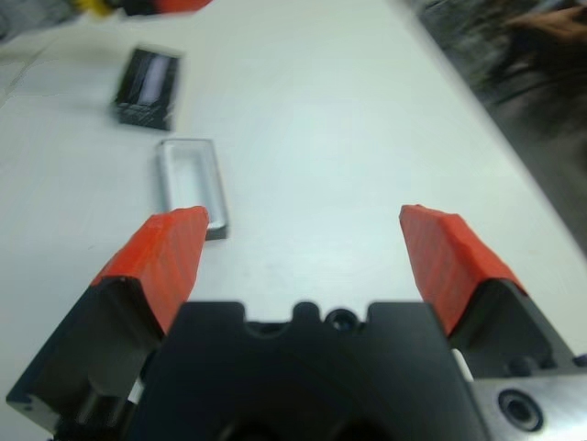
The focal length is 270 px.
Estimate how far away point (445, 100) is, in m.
0.558
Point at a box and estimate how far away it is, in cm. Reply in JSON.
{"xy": [191, 184], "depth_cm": 26.7}
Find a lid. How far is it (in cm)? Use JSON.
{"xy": [149, 85], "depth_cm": 28.1}
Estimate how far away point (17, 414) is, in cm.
15.8
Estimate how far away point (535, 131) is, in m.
2.354
